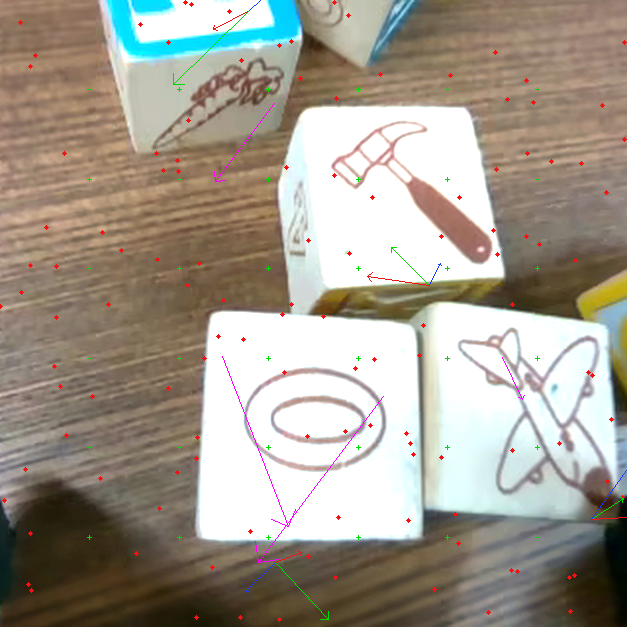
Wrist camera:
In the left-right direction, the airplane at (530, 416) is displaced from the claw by 34 mm right.
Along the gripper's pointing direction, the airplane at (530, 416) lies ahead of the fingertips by 8 mm.
